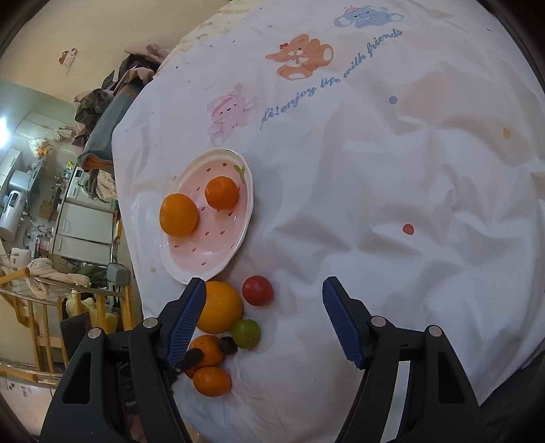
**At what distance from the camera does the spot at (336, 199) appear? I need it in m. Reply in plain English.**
The range from the camera to the spot at (336, 199) is 0.182m.

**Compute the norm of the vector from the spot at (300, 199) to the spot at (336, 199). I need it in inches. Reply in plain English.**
The vector from the spot at (300, 199) to the spot at (336, 199) has a length of 1.4in.

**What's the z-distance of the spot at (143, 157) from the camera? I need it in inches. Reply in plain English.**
Relative to the camera, the spot at (143, 157) sits at a depth of 17.6in.

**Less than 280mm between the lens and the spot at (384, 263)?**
yes

